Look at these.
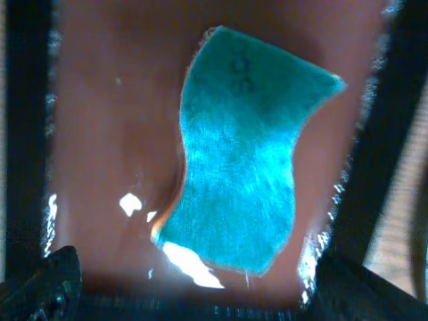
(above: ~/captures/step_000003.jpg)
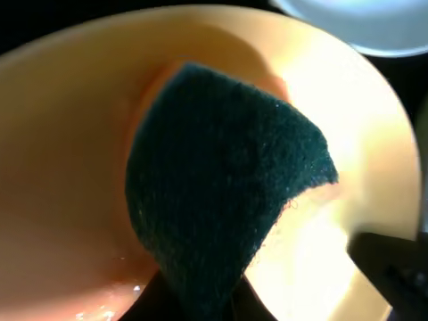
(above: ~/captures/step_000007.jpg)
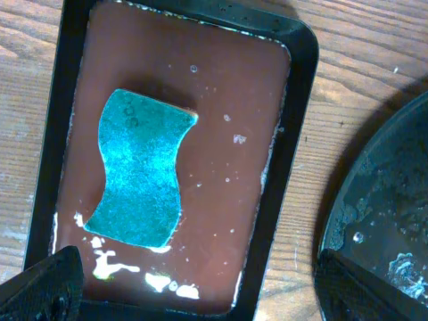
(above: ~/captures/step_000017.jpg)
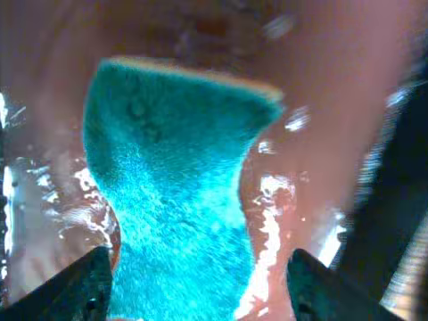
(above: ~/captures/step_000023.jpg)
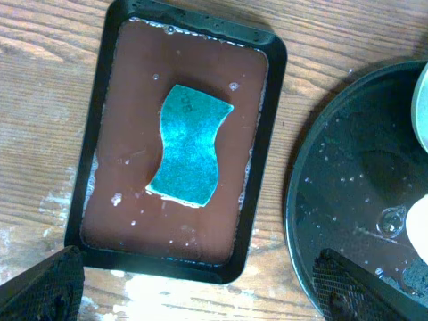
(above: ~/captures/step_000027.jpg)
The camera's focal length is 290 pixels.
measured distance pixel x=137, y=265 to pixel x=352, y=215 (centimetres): 26.6
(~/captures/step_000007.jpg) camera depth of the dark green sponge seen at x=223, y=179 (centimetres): 7.0
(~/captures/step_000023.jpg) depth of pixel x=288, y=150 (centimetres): 13.6
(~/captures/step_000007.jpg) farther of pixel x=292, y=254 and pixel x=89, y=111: pixel x=292, y=254
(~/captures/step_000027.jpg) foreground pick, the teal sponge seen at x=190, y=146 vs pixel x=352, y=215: teal sponge seen at x=190, y=146
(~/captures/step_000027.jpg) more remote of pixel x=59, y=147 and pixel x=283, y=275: pixel x=283, y=275
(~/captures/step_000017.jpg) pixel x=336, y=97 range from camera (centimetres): 27.4
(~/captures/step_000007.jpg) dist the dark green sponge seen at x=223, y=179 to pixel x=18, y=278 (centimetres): 7.1
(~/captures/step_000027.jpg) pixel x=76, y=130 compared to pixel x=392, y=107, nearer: pixel x=76, y=130
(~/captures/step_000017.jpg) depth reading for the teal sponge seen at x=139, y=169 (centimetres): 21.8
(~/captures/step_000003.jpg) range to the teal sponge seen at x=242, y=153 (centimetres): 14.9
